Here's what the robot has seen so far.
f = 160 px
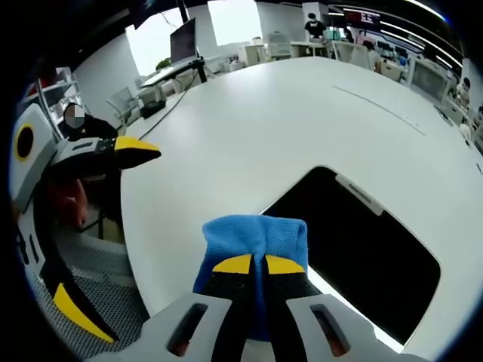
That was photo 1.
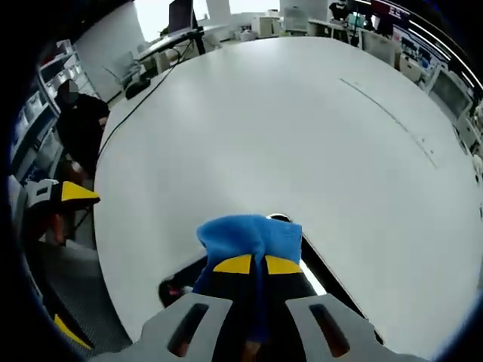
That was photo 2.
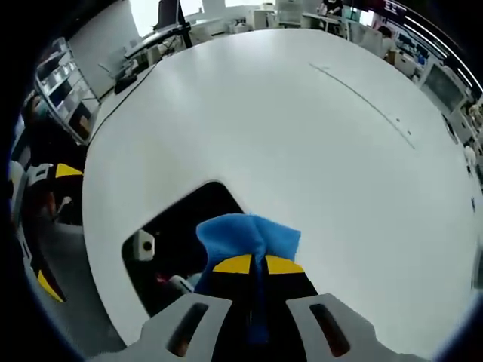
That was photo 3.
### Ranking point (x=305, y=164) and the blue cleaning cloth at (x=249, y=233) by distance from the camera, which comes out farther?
That's point (x=305, y=164).

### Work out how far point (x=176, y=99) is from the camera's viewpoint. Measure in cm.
Looks like 24.6 centimetres.

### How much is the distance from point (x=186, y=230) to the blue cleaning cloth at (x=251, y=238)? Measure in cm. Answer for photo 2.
Close to 7.6 centimetres.

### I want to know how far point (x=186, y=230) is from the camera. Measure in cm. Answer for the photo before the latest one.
Its depth is about 15.2 centimetres.

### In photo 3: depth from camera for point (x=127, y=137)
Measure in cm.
That's 22.0 centimetres.

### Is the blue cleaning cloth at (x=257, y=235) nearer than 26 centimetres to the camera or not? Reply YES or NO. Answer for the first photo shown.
YES

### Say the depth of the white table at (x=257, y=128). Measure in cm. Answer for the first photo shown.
Maybe 26.0 centimetres.

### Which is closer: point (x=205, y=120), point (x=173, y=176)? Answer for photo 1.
Point (x=173, y=176) is closest.

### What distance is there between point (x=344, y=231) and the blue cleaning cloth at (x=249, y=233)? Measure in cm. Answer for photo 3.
Around 9.6 centimetres, point to point.

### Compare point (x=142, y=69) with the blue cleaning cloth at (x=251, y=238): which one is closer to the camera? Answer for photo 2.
Going with the blue cleaning cloth at (x=251, y=238).

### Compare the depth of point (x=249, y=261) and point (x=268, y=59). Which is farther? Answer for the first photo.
It's point (x=268, y=59).

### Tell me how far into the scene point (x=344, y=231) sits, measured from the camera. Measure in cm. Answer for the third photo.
I'd estimate 13.7 centimetres.

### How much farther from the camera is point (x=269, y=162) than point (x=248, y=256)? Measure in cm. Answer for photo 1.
Depth difference is 10.6 centimetres.

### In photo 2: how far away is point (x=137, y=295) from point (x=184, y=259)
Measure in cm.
Roughly 9.2 centimetres.

